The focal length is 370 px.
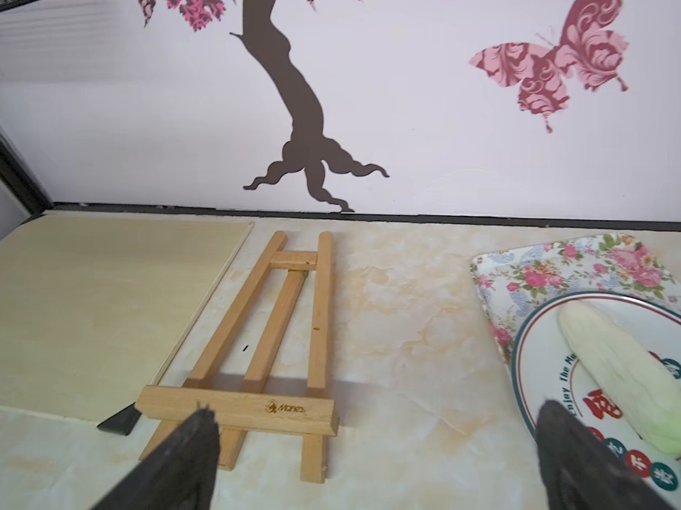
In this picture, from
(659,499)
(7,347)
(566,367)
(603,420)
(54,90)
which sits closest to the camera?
(659,499)

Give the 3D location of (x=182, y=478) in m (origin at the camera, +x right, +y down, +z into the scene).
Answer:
(-0.035, 0.046, 0.092)

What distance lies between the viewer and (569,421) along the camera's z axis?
8.4 cm

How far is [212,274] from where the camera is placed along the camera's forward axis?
0.553 m

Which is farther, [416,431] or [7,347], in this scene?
[7,347]

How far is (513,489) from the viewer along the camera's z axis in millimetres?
310

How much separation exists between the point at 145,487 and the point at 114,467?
0.386 m

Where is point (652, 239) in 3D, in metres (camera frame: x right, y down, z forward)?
(0.410, -0.019, 0.441)

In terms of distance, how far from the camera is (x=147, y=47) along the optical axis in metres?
0.530

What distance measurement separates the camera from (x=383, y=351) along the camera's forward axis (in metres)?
0.418

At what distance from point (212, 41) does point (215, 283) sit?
31.1 cm

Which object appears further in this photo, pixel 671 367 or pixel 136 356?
pixel 136 356

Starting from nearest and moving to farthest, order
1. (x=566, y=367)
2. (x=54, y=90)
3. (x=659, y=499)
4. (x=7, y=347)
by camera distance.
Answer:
(x=659, y=499) < (x=566, y=367) < (x=7, y=347) < (x=54, y=90)

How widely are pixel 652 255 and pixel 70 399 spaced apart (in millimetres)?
699

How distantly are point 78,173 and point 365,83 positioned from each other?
1.912ft

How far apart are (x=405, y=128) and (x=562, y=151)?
0.728 ft

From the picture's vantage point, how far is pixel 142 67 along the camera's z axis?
0.553 m

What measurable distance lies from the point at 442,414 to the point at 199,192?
542 mm

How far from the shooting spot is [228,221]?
63.8 centimetres

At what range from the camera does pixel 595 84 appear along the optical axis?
16.05 inches

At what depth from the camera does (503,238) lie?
1.624 ft

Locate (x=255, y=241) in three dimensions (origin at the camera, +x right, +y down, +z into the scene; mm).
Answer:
(-128, -22, 586)

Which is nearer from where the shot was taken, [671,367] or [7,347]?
[671,367]
